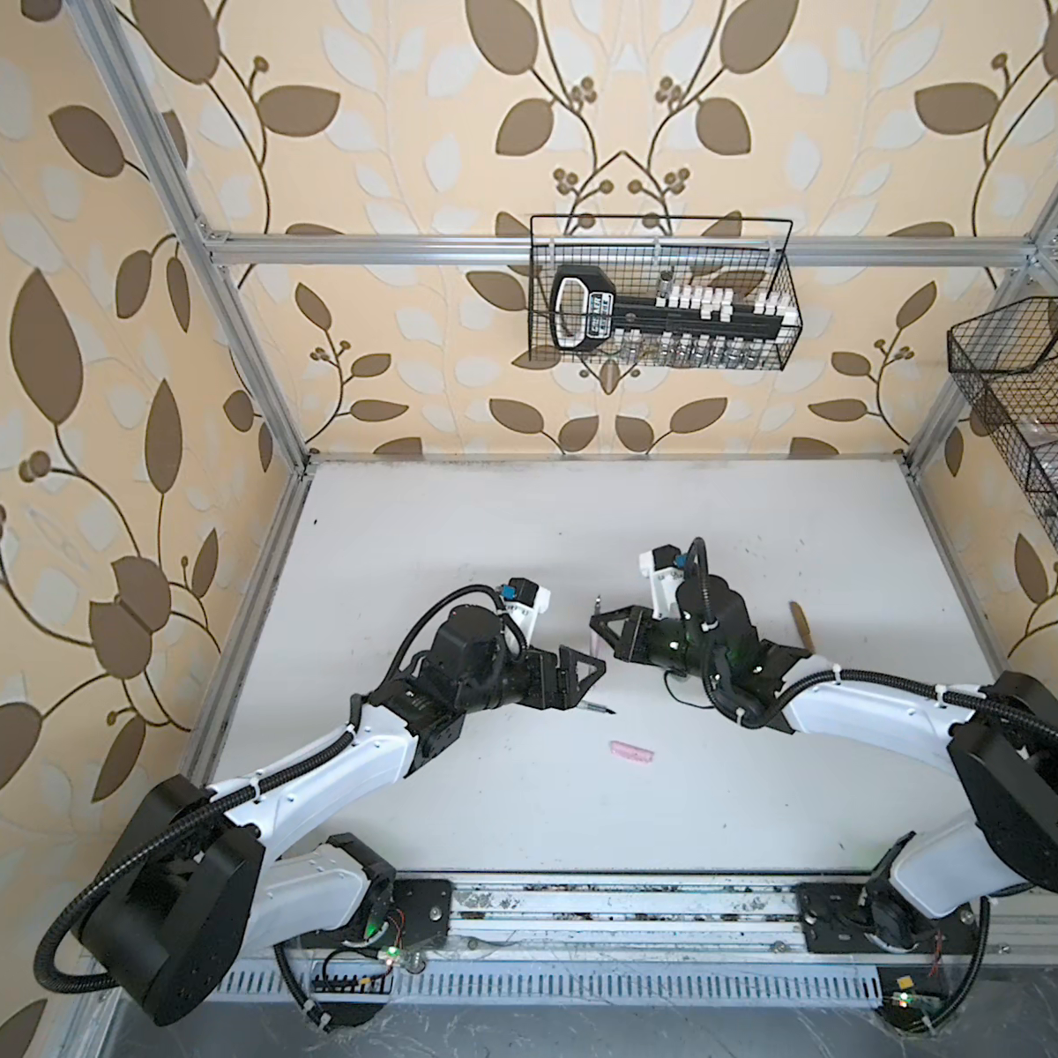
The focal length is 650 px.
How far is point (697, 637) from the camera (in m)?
0.670
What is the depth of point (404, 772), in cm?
59.8
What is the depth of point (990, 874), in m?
0.525
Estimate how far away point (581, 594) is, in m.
0.849
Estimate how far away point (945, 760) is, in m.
0.479
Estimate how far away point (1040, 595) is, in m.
0.944
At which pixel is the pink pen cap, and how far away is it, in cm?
(624, 748), 87.6 cm
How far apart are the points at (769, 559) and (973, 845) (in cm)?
59.5
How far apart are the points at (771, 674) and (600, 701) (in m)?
0.321
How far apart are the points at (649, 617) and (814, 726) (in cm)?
21.5
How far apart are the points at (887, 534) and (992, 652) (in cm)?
23.8
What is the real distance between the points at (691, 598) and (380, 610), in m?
0.552
